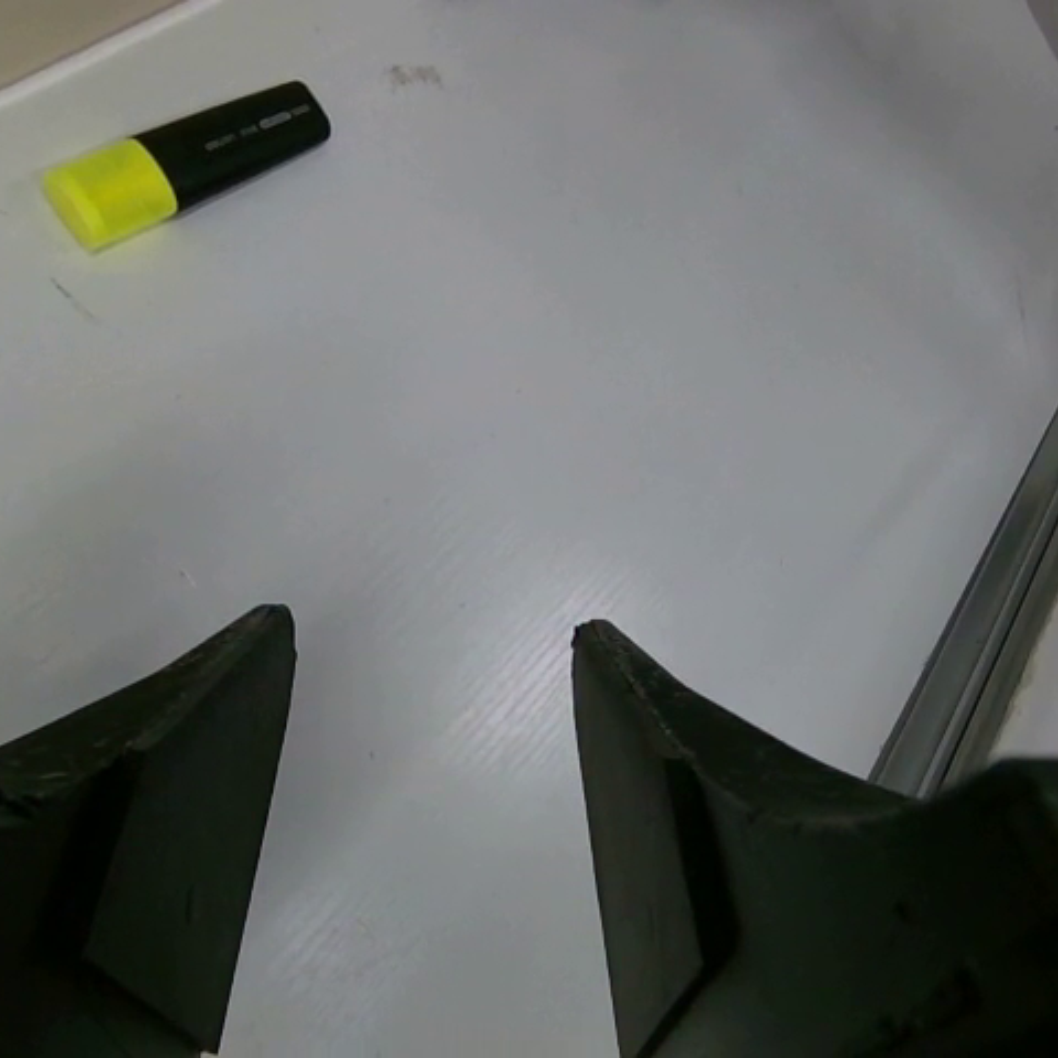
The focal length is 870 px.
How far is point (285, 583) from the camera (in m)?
0.294
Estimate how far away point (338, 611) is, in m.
0.302
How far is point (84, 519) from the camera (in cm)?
26.6
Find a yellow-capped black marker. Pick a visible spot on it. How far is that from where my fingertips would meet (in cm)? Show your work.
Where the fingertips would meet: at (427, 634), depth ≈ 14.9 cm
Yellow-capped black marker: at (126, 186), depth ≈ 27.3 cm
Ahead = object depth − fingertip depth = 27.3 − 14.9 = 12.4 cm
Right of the fingertips ≈ -10.1 cm
Down from the fingertips ≈ -12.8 cm
Distance = √(ahead² + right² + down²) = √(12.4² + (-10.1)² + (-12.8)²) = 20.5 cm
